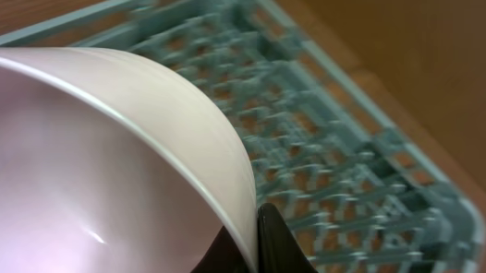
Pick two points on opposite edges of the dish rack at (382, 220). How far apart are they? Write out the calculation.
Physical size ≈ 50.7 cm
Opposite edges: (99, 4), (480, 252)
Apparent size = √((480 − 99)² + (252 − 4)²) = 455 px
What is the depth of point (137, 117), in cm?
6.9
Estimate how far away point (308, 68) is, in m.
0.41
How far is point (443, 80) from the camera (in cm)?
49.3
